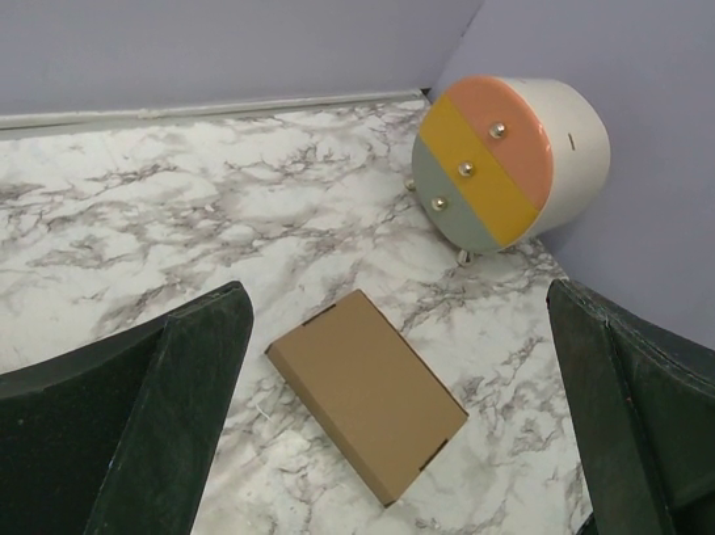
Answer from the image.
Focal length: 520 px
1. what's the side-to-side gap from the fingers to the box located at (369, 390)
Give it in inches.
My estimate is 2.0 inches left.
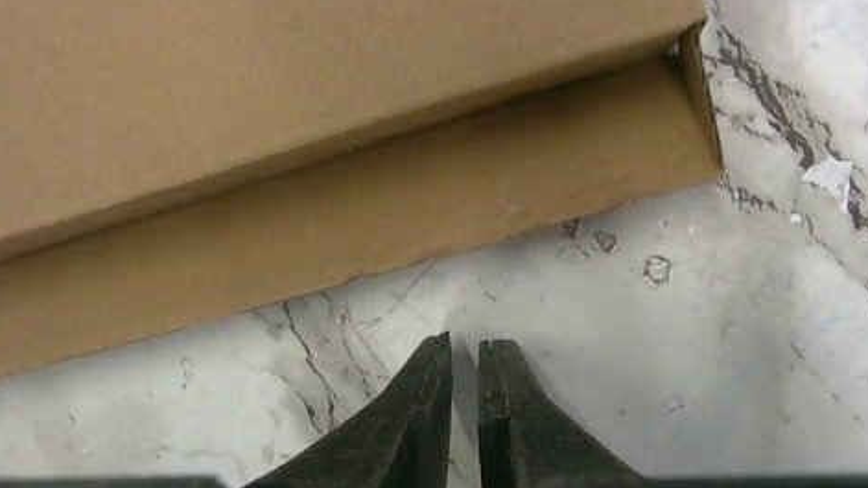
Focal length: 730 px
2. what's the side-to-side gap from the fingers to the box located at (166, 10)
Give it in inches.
My estimate is 1.9 inches left.
